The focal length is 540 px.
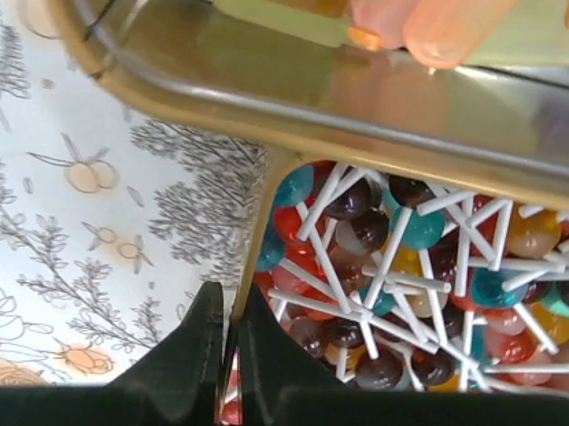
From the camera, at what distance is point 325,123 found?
99mm

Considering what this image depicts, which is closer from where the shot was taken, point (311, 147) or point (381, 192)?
point (311, 147)

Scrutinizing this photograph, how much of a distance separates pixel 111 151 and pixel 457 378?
0.129 m

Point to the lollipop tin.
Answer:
(565, 389)

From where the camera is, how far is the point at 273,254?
0.150m

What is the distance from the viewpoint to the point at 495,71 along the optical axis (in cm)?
12.8

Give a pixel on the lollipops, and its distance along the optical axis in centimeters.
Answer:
(414, 280), 15.4 centimeters

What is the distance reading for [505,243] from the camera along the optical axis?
148 mm

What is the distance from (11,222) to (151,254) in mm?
45

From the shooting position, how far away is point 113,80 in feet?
0.307

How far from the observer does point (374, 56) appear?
12.0cm

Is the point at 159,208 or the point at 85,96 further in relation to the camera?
the point at 159,208

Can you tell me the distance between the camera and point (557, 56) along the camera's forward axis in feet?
0.390

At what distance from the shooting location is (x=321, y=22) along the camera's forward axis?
113 mm

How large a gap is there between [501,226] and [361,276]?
0.128ft

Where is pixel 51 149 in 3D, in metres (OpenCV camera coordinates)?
(-0.065, -0.018, 0.145)

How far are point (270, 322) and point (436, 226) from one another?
0.199 ft

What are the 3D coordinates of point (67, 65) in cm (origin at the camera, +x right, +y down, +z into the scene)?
(-5.4, -3.7, 13.0)

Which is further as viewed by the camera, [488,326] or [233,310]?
[488,326]
